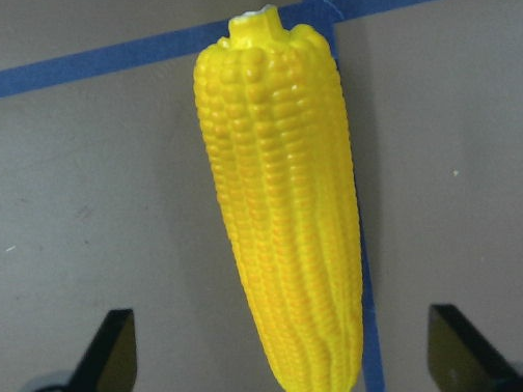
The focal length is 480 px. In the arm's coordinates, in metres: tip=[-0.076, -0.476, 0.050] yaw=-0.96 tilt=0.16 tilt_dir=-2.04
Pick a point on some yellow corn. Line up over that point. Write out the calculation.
Yellow corn: at (269, 102)
Going straight down, the gripper lands at: (273, 296)
Error right in the image ≈ -0.002 m
Error up in the image ≈ 0.072 m
Image right, in the arm's axes = (cos(yaw), sin(yaw)) = (cos(-0.96), sin(-0.96)) = (0.574, -0.819)
Image up, in the arm's axes = (-sin(yaw), cos(yaw)) = (0.819, 0.574)
Move = error right × image right + error up × image up = -0.002 × (0.574, -0.819) + 0.072 × (0.819, 0.574) = (0.058, 0.043) m
Goal = tip + move = (-0.076, -0.476) + (0.058, 0.043) = (-0.018, -0.433) m
Length of the move = √(0.058² + 0.043²) = 0.072 m
Lined up to begin with (within 0.02 m)? 0.072 ≥ 0.02, so no
